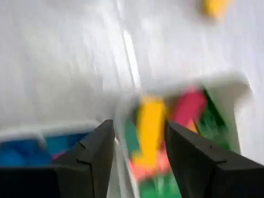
Q: Is the white tray at [229, 88] located at the right of the gripper, in this picture?
A: yes
Q: How much farther forward along the gripper's axis is the white tray at [229, 88] than the fingertips, in centimeters?
A: 9.1 cm
